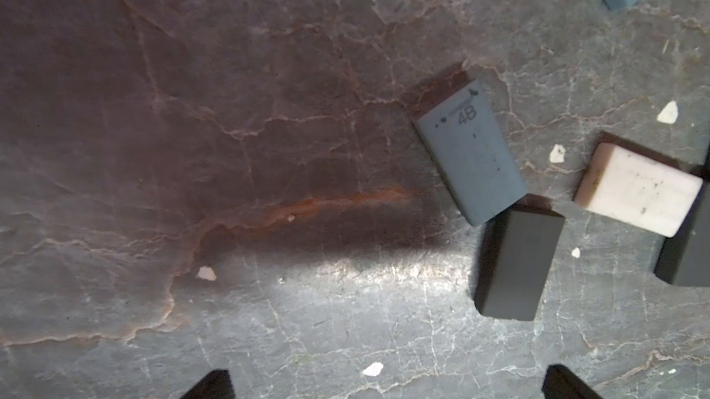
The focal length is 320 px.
Would moving the gripper leftward in the image take it from the dark eraser at (696, 250) toward the pale blue rectangular eraser at (459, 128)?
A. yes
B. no
A. yes
As the wrist camera sees it, which direction, right or left, takes the gripper away from contact with the dark eraser at (696, 250)?
A. right
B. left
B. left
